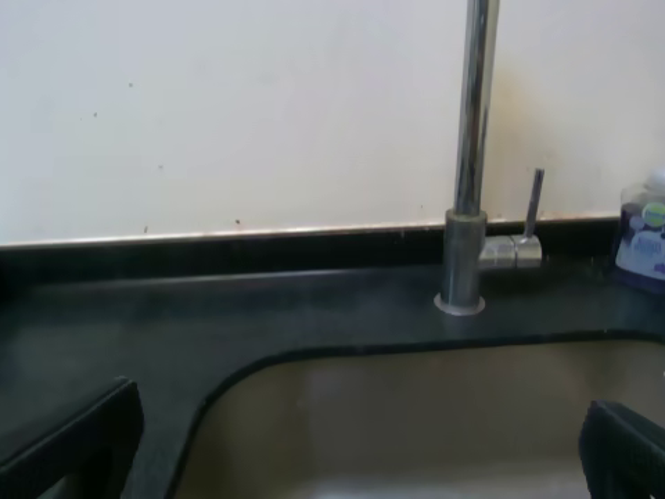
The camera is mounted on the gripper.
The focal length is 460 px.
viewer distance to the faucet seen at x=474, y=154:
367 mm
pixel x=371, y=92 distance from viewpoint:
446 mm
distance camera to the sink seen at x=363, y=417:
404 mm
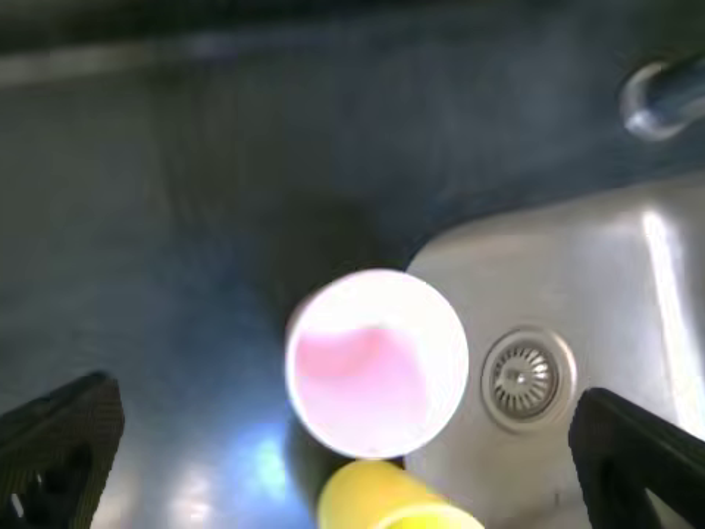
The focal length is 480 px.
viewer distance to pixel x=680, y=391:
371 mm
the yellow cup seen at x=392, y=497 distance from viewpoint:
222 mm
distance camera to pixel x=94, y=271:
238 mm
